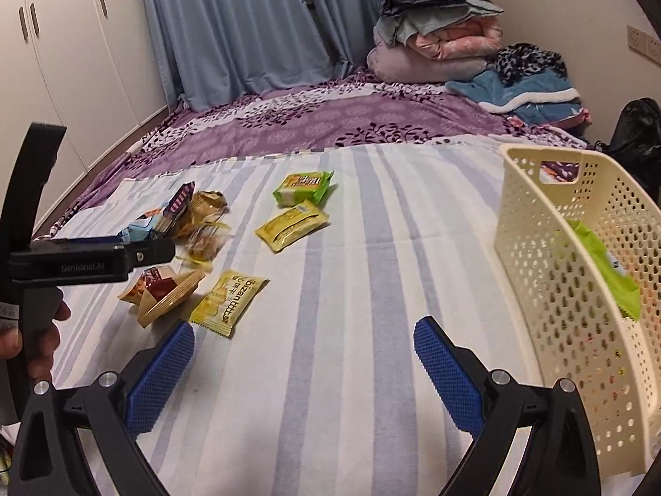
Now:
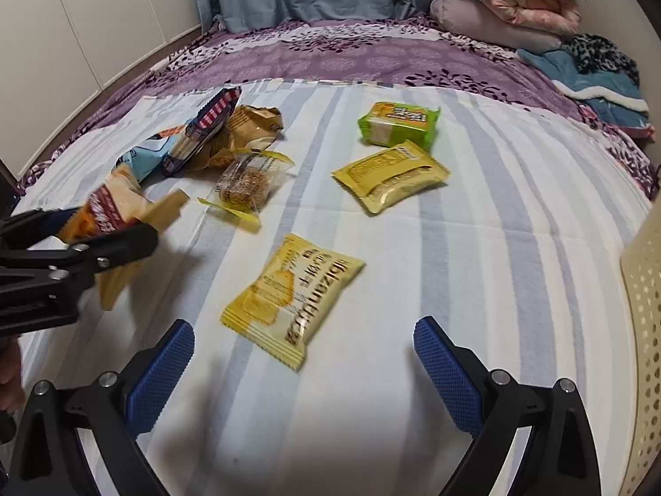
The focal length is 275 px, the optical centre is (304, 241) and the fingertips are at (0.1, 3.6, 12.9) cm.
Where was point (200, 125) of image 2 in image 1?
[171, 210]
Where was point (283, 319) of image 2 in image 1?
[220, 311]
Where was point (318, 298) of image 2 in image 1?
[238, 298]
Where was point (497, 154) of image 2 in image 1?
[379, 191]
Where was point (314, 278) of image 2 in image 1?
[237, 289]
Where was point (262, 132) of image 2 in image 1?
[213, 209]
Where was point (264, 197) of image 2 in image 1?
[214, 251]
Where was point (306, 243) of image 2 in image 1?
[236, 273]
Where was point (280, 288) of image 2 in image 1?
[219, 296]
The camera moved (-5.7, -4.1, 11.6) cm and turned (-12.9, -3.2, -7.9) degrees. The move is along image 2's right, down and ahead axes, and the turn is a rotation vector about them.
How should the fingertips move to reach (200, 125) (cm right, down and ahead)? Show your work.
Same point in image 1: (171, 210)
Lens distortion: too large to triangulate
Estimated depth ≈ 18.4 cm
Right of the camera ≈ -7.8 cm
Down from the camera ≈ -8.8 cm
Offset = (right, down, depth) − fingertips = (-7.8, -8.8, 18.4) − (0.1, 3.6, 12.9) = (-7.9, -12.4, 5.5) cm
Between the fingers? no
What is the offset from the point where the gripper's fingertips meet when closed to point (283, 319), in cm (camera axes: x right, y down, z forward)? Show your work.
Same point in image 1: (220, 311)
Lens distortion: small
With the camera's turn undone = (220, 311) rotated by (12.9, 3.2, 7.9) degrees = (234, 237)
Disparity in y = 237 − 319 = -82 px
Pixels from centre = 237 − 241 = -4 px
Depth = (focal length × move down − pixels from centre × move ahead) / disparity = (275 × (-4.1) − (-4) × 11.6) / (-82) = (-1127.5 − (-46.4)) / (-82) = -1081.1 / (-82) = 13.2 cm
Right of the camera = (x − centre x) × depth / focal length = (283 − 304) × 13.2 / 275 = -1.0 cm
Down from the camera = (y − centre y) × depth / focal length = (319 − 241) × 13.2 / 275 = 3.7 cm
Offset = (right, down, depth) − fingertips = (-1.0, 3.7, 13.2) − (0.1, 3.6, 12.9) = (-1.1, 0.1, 0.3) cm
Between the fingers? yes
